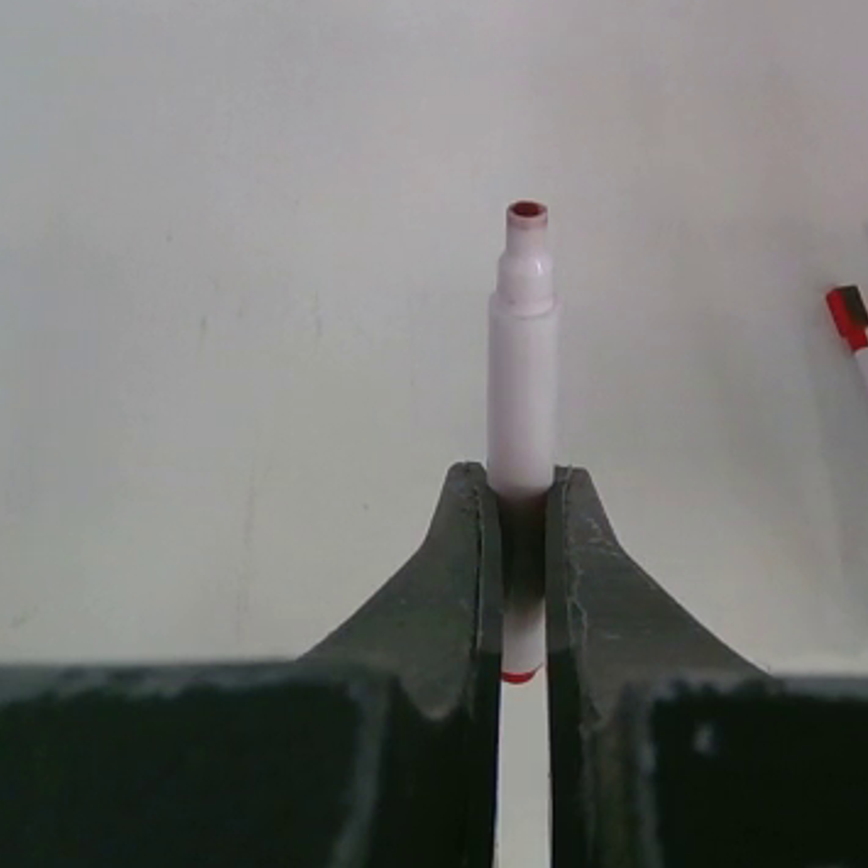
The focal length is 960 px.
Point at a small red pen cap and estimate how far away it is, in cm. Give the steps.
Location: (852, 319)
Endpoints: (840, 286), (861, 348)
Apparent size = √((861 - 840)² + (348 - 286)²) = 65 px
True size ≈ 3.3 cm
Distance from the camera = focal length × true size / apparent size = 960 × 3.3 / 65 = 48.7 cm
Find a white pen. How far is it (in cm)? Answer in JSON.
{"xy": [524, 309], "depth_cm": 11.1}
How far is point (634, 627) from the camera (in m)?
0.09
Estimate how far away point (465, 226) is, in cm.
45.4
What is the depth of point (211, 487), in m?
0.38
